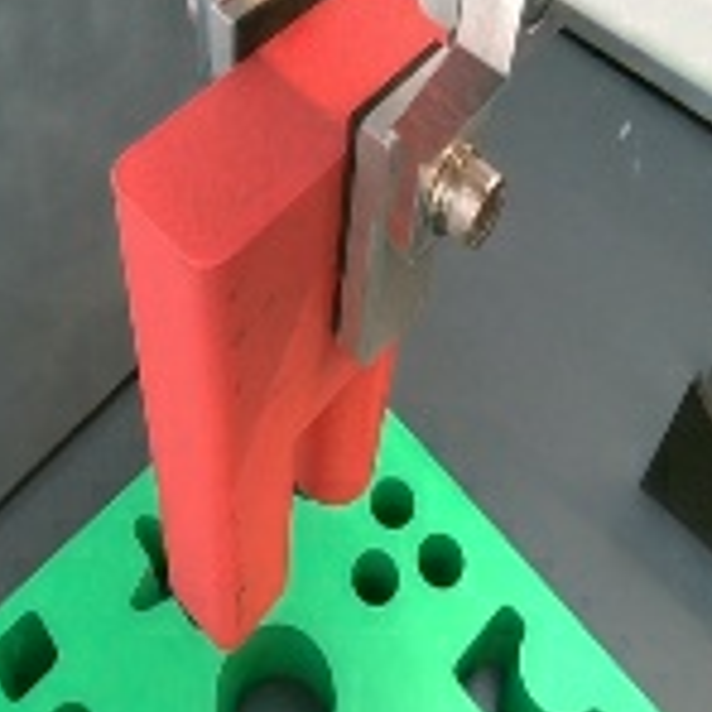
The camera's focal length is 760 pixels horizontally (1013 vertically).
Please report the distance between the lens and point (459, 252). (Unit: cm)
about 52.2 cm
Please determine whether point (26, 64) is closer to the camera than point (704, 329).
yes
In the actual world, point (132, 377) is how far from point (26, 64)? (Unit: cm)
about 15.0 cm
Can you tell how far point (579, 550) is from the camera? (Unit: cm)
about 42.0 cm
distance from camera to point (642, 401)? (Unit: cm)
about 46.8 cm
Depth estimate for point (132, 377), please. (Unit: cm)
about 46.2 cm
